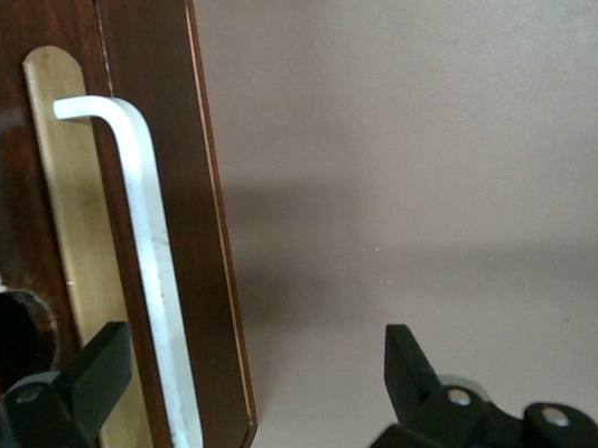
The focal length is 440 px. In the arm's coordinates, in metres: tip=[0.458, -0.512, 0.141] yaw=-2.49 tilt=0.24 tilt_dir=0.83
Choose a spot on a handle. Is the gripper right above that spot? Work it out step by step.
Handle: pixel (152, 246)
Spot straight below the gripper: (319, 244)
Offset right in the image ~ -0.039 m
Offset up in the image ~ 0.038 m
Image right, in the arm's axes = (cos(yaw), sin(yaw)) = (cos(-2.49), sin(-2.49)) = (-0.795, -0.606)
Image up, in the arm's axes = (-sin(yaw), cos(yaw)) = (0.606, -0.795)
Move = offset right * image right + offset up * image up = -0.039 * (-0.795, -0.606) + 0.038 * (0.606, -0.795) = (0.054, -0.007) m
Goal = tip + move = (0.458, -0.512) + (0.054, -0.007) = (0.512, -0.519) m
Distance to move = sqrt(0.054**2 + (-0.007)**2) = 0.054 m
Lined up (within 0.02 m)? 0.054 >= 0.02, so no
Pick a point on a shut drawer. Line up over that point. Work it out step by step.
Shut drawer: pixel (54, 246)
Spot straight below the gripper: (319, 244)
Offset right in the image ~ -0.070 m
Offset up in the image ~ 0.041 m
Image right, in the arm's axes = (cos(yaw), sin(yaw)) = (cos(-2.49), sin(-2.49)) = (-0.795, -0.606)
Image up, in the arm's axes = (-sin(yaw), cos(yaw)) = (0.606, -0.795)
Move = offset right * image right + offset up * image up = -0.070 * (-0.795, -0.606) + 0.041 * (0.606, -0.795) = (0.080, 0.010) m
Goal = tip + move = (0.458, -0.512) + (0.080, 0.010) = (0.538, -0.502) m
Distance to move = sqrt(0.080**2 + 0.010**2) = 0.081 m
Lined up before moving (within 0.02 m)? 0.081 >= 0.02, so no
